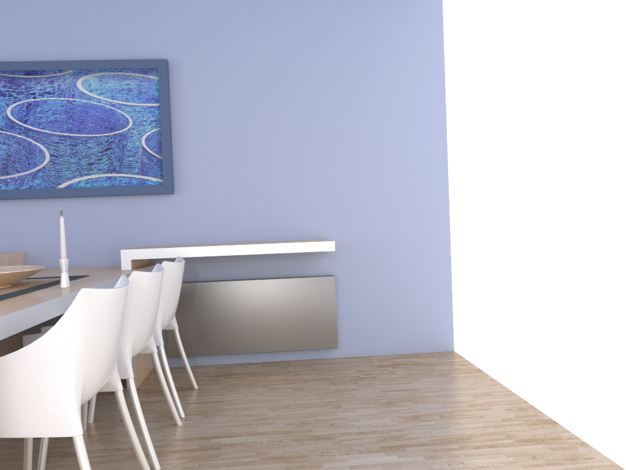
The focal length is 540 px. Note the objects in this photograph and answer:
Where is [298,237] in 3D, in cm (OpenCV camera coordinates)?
(-10, 1, 380)

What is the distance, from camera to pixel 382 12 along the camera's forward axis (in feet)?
12.5

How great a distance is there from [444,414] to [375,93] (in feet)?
7.26

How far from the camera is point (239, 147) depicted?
3756 millimetres

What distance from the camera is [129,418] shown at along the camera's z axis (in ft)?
6.61

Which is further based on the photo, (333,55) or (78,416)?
(333,55)

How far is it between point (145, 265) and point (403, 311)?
1808 millimetres

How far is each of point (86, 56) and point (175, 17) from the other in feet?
2.15

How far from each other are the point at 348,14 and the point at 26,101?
88.6 inches

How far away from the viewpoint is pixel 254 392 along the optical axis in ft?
10.2

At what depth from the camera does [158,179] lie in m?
3.65

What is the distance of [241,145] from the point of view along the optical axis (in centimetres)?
376

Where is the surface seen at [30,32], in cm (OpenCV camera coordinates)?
(-190, -136, 364)

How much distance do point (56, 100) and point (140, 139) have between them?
1.98 feet

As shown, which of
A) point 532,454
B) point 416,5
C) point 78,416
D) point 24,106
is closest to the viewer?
point 78,416

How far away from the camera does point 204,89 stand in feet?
12.2

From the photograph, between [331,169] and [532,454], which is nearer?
[532,454]

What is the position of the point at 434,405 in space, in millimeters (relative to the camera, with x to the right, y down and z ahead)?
(624, 872, 2775)

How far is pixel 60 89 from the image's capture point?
3594 mm

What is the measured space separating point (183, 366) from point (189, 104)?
5.93 feet

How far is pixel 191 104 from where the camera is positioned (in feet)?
12.2

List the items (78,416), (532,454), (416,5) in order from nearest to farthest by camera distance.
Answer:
(78,416) → (532,454) → (416,5)
